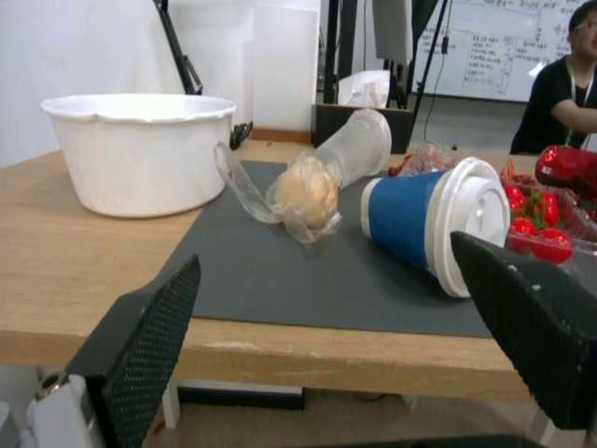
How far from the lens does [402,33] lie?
122.0cm

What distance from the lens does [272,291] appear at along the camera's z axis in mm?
255

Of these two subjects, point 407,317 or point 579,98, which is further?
point 579,98

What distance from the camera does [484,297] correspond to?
10.0 centimetres

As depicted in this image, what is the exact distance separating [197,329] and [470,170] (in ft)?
0.750

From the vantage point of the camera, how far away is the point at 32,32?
74.2 cm

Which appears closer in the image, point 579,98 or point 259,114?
point 259,114

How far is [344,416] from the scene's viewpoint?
3.569ft

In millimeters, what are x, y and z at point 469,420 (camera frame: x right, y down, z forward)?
(628, 526, 1099)

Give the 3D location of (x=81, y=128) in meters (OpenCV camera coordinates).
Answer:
(-0.220, -0.077, 0.307)

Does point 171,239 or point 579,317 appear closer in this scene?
point 579,317

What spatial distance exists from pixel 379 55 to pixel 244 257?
1519 mm

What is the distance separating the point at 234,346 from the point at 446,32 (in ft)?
8.835

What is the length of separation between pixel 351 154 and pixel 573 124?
181.0cm

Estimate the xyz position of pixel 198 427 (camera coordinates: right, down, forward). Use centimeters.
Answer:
(-33.5, 50.6, 102.9)

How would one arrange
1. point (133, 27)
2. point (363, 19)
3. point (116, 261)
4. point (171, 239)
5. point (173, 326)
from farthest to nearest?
point (363, 19) > point (133, 27) > point (171, 239) > point (116, 261) > point (173, 326)

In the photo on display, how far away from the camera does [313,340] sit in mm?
212

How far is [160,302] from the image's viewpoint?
88mm

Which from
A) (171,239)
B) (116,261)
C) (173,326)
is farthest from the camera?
(171,239)

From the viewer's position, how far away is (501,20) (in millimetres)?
2282

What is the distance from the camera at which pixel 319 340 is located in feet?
0.697

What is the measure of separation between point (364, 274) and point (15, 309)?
0.915 feet

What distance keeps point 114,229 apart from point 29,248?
7.3cm
